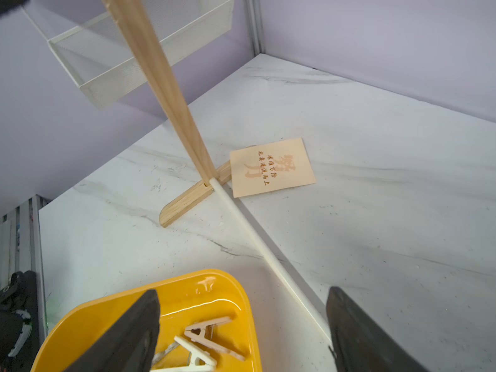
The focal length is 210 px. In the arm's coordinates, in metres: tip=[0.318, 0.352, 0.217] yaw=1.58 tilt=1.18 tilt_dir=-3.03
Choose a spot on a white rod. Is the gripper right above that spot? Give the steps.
White rod: at (272, 260)
Where the gripper would land: (279, 344)
Gap right in the picture ≈ 0.001 m
Gap up in the picture ≈ 0.082 m
Picture right, in the arm's axes = (cos(yaw), sin(yaw)) = (cos(1.58), sin(1.58)) = (-0.009, 1.000)
Picture up, in the arm's axes = (-sin(yaw), cos(yaw)) = (-1.000, -0.009)
Move = gap right · picture right + gap up · picture up = 0.001 · (-0.009, 1.000) + 0.082 · (-1.000, -0.009) = (-0.082, 0.000) m
Goal = tip + move = (0.318, 0.352) + (-0.082, 0.000) = (0.236, 0.352) m
Distance to move = √((-0.082)² + 0.000²) = 0.082 m
Lined up (within 0.02 m)? 0.082 ≥ 0.02, so no
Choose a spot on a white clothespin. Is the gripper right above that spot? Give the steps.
White clothespin: at (198, 338)
Where the gripper would land: (279, 344)
Gap right in the picture ≈ -0.093 m
Gap up in the picture ≈ 0.005 m
Picture right, in the arm's axes = (cos(yaw), sin(yaw)) = (cos(1.58), sin(1.58)) = (-0.009, 1.000)
Picture up, in the arm's axes = (-sin(yaw), cos(yaw)) = (-1.000, -0.009)
Move = gap right · picture right + gap up · picture up = -0.093 · (-0.009, 1.000) + 0.005 · (-1.000, -0.009) = (-0.004, -0.093) m
Goal = tip + move = (0.318, 0.352) + (-0.004, -0.093) = (0.314, 0.259) m
Distance to move = √((-0.004)² + (-0.093)²) = 0.093 m
Lined up (within 0.02 m)? 0.093 ≥ 0.02, so no
